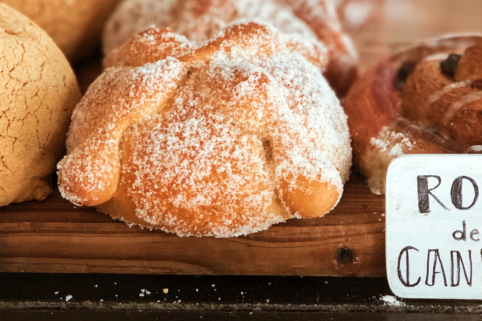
**Kindly provide the distance between the braided sweet bread located at (208, 134) and the spot at pixel (26, 57).**
85 mm

**Depth of the braided sweet bread located at (208, 134) from the viewer?**
349 mm

**Find the real distance, not the image one, between the spot at pixel (48, 218) and the spot at pixel (365, 263).**
126 mm

**From this vantage point, how far off is the spot at pixel (429, 257)?**
354 mm

**Is the spot at pixel (48, 218) out past 200 mm from the camera?**
yes

**For this image, determine the depth of the spot at pixel (365, 263).**
365 mm

**how far away is the spot at pixel (26, 57) from the camera in this shot**
378 mm

